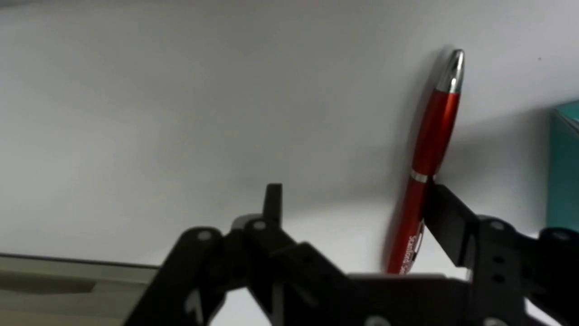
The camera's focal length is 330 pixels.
Prompt: which one closer to camera, the surface at (25, 104) or the surface at (510, 236)?
Response: The surface at (510, 236)

Prompt: What's the depth of the red pen located at (436, 122) in this frame (mm)?
Response: 144 mm

Prompt: Where along the depth axis is the surface at (234, 48), counting from the camera (mm)?
Response: 144 mm

Prompt: what depth is the surface at (449, 103) at
Give it in mm.
Response: 139 mm

Prompt: If I'm looking through this camera, how far away is the surface at (156, 264) (mm)?
Response: 225 mm

Prompt: Please report the distance between the lens and the surface at (62, 220). Give it in mm.
Response: 213 mm

Prompt: From this vantage point, how far off is the surface at (390, 74) (mm)?
Response: 141 mm

